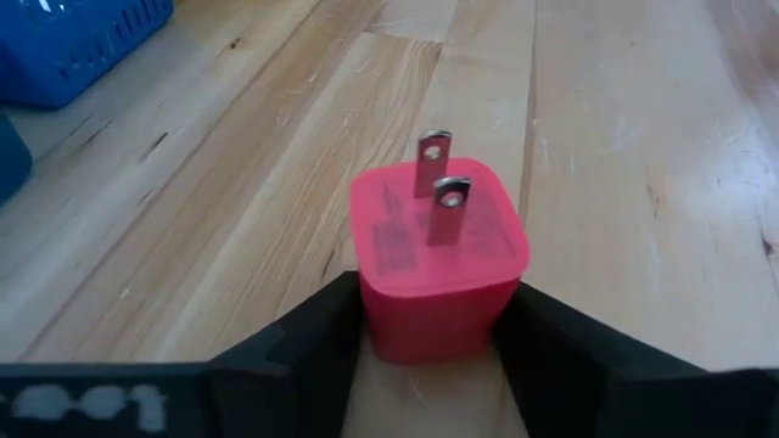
(1) Planning a pinch grasp: is the plug narrower than the 1.6 centimetres finger gap? Write 1 for yes and 0 for no.
Solution: 0
(2) If I drew a straight line from the plug at (442, 248) to the small blue basket at (66, 37), how long would it be, in cm? Number only.
Solution: 17.6
(3) Who's farther from the camera here, the small blue basket at (66, 37) or the plug?
Solution: small blue basket
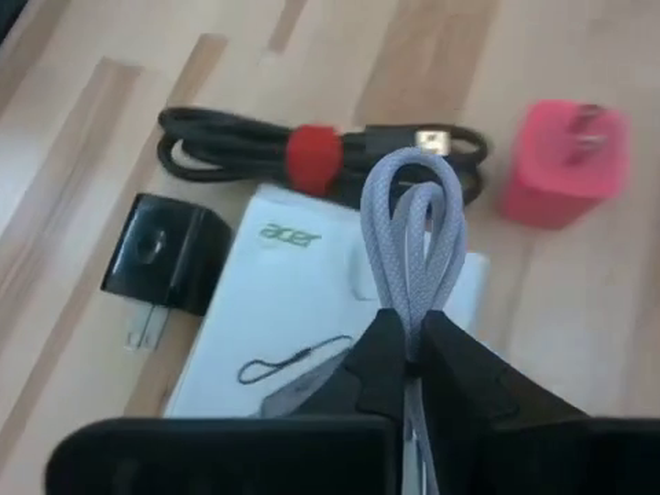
(4) Planning a pinch grasp: is the pink plug charger narrower than the 2 centimetres finger gap? Write 1 for yes and 0 for no.
Solution: 0
(5) If I drew a straight line from the small black charger block at (175, 241) to the pink plug charger at (568, 173), how long would it be, in cm? Number only.
Solution: 13.8
